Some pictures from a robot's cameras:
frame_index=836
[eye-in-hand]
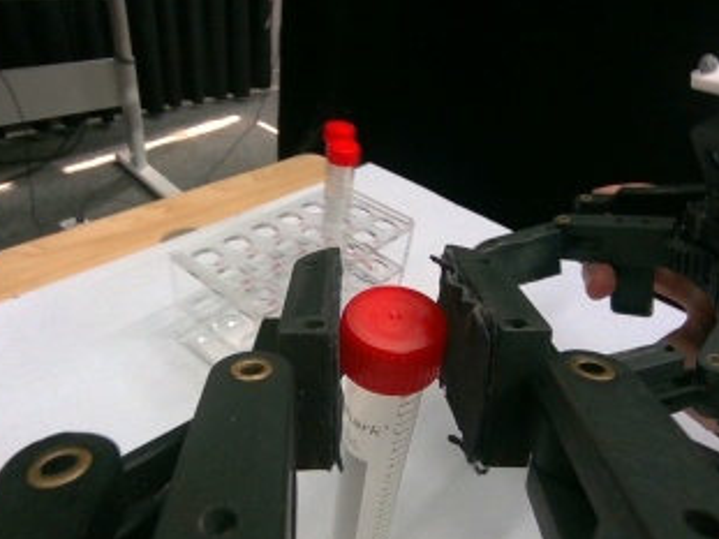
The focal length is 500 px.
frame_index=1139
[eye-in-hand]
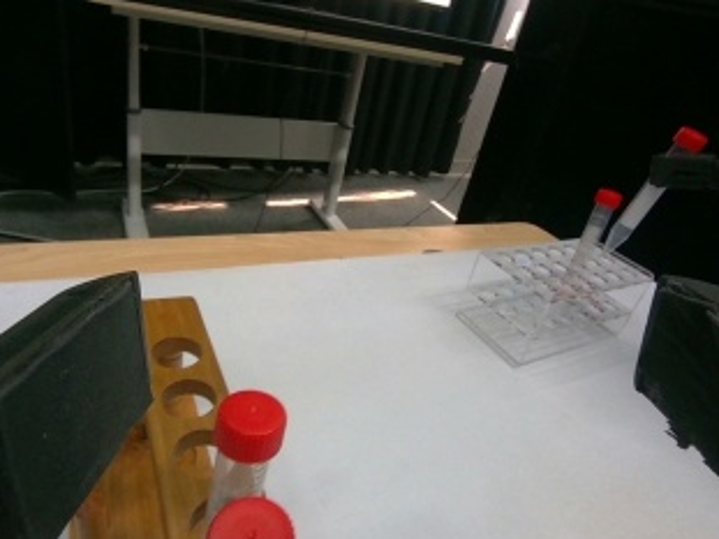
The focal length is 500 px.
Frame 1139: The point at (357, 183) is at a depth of 252.9 cm.
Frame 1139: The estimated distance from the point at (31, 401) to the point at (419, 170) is 281.6 cm.
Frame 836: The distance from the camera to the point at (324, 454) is 7.9 cm.
